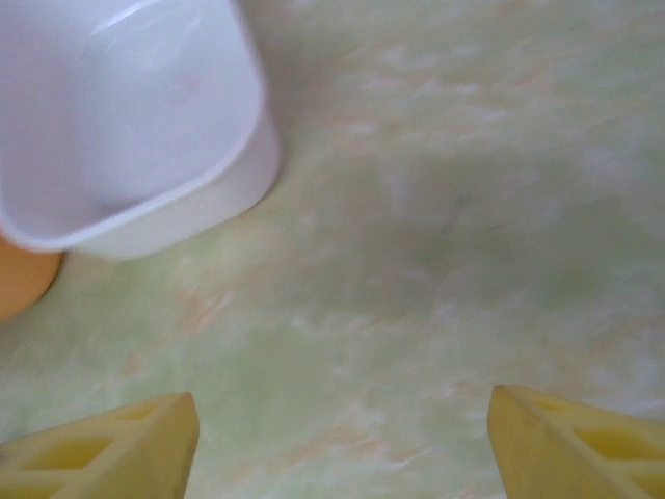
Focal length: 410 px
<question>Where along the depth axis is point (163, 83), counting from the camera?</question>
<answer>0.304 metres.</answer>
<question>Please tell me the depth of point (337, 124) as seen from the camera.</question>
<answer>0.266 metres.</answer>
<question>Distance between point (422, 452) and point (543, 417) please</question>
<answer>0.143 metres.</answer>
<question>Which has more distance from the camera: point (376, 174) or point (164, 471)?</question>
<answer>Point (376, 174).</answer>
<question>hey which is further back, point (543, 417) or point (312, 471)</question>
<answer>Point (312, 471).</answer>
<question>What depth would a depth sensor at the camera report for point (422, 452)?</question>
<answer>0.197 metres.</answer>
